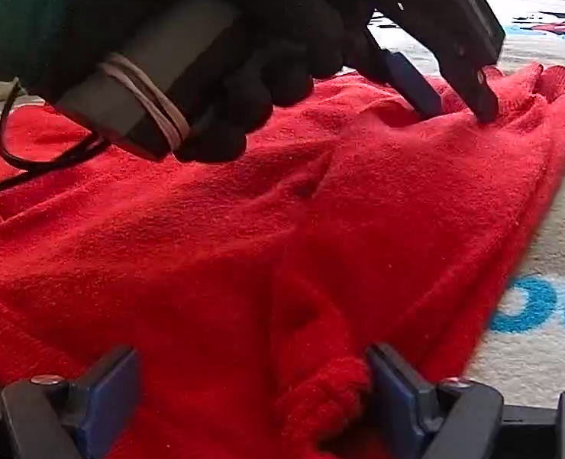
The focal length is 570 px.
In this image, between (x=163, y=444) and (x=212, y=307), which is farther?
(x=212, y=307)

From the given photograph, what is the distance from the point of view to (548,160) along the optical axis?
0.242 metres

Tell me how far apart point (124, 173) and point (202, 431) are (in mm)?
187

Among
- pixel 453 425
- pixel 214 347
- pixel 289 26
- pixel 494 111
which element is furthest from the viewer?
pixel 494 111

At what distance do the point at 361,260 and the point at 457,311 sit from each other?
0.114ft

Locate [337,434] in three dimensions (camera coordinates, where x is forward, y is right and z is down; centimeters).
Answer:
(12.7, 1.3, 4.8)

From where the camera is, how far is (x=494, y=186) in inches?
8.22

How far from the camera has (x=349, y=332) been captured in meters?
0.159

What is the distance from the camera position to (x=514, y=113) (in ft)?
0.985

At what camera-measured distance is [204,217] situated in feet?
0.760

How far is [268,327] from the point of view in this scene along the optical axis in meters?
0.167

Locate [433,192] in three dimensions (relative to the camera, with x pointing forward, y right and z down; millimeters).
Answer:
(205, 56, -14)

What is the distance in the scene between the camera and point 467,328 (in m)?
0.158

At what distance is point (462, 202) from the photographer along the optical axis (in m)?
0.198

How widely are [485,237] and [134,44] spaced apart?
13.3 cm

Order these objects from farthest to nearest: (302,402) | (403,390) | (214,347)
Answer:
(214,347) → (302,402) → (403,390)

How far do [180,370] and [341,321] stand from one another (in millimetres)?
48

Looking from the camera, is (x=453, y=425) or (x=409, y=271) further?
(x=409, y=271)

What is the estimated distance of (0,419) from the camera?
0.267 ft

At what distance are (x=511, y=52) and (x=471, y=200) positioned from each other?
37.6 centimetres

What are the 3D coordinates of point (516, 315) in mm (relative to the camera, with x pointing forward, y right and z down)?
(165, 73, 27)

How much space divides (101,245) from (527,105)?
24.6 cm

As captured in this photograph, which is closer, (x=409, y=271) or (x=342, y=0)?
(x=409, y=271)
